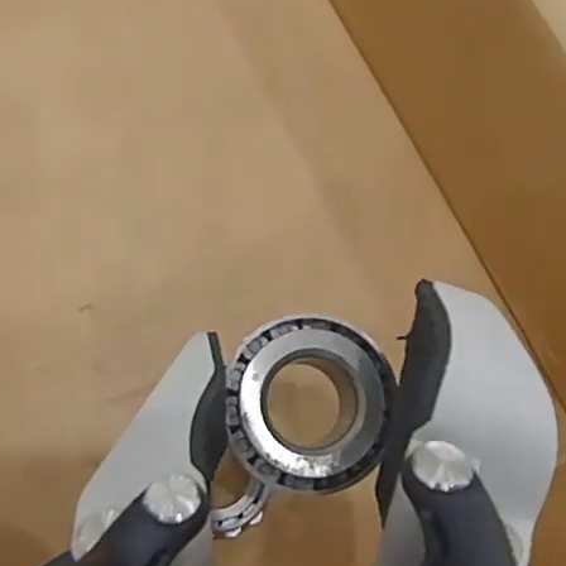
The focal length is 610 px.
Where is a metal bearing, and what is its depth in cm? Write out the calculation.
Location: (334, 348)
Edges: (291, 489), (323, 316)
Apparent span = sqrt((323 - 291)**2 + (489 - 316)**2) = 176 px
Real span ~ 3.7 cm
Distance from the camera = focal length * real span / apparent span = 610 * 3.7 / 176 = 12.8 cm
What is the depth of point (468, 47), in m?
0.17
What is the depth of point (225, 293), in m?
0.19
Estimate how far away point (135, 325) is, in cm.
18.9
